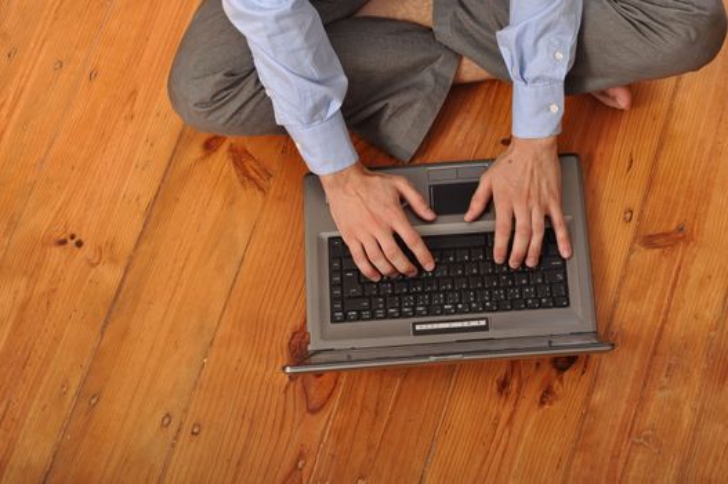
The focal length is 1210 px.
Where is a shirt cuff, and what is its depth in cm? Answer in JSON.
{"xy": [325, 144], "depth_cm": 142.8}
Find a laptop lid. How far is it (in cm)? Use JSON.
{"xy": [449, 351], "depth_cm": 141.5}
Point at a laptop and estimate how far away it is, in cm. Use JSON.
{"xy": [452, 288], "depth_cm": 145.5}
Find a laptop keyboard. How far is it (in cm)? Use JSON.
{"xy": [448, 281], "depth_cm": 145.6}
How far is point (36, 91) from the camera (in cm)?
167.8
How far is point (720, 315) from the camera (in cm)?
147.3
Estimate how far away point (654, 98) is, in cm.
154.2
